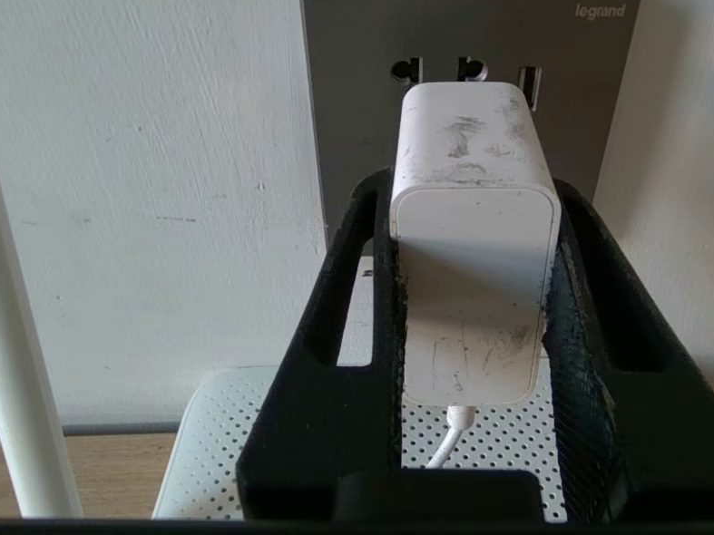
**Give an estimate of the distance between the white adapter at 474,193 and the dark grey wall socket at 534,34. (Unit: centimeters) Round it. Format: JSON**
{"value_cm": 8}

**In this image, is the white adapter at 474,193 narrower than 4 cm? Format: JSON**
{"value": true}

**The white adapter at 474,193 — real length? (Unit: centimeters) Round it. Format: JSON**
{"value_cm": 7}

